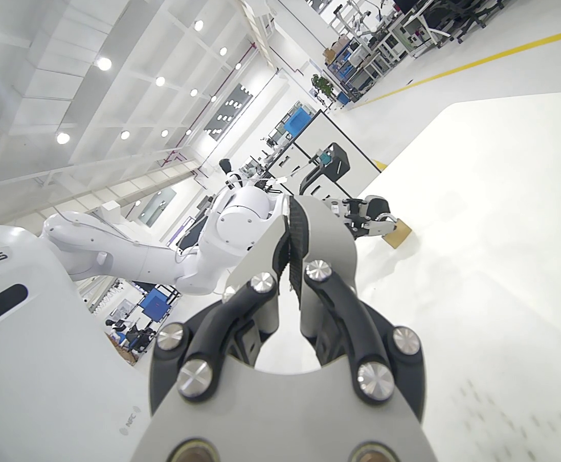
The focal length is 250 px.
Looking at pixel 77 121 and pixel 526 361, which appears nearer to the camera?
pixel 526 361

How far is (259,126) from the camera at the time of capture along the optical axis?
673.0 cm

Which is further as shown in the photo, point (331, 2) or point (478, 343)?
point (331, 2)

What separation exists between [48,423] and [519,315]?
21.50 inches

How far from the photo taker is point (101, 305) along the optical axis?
6.316 metres

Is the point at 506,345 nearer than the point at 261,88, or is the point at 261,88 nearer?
the point at 506,345

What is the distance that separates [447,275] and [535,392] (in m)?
0.155

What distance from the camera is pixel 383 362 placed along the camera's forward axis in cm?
7.0

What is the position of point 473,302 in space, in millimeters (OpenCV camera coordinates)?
(213, 78, 264)

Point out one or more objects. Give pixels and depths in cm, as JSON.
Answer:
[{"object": "padlock", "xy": [398, 234], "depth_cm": 42.1}]

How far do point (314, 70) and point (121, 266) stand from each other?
7248 millimetres

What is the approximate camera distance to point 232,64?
20.721 feet

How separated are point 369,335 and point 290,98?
754.9 centimetres

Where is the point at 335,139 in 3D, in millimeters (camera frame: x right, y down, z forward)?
(529, -852, 2180)

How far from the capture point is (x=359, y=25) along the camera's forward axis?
5209 millimetres

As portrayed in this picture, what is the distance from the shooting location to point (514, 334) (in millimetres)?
213

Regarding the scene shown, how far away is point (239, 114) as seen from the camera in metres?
6.795

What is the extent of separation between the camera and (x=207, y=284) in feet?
1.916
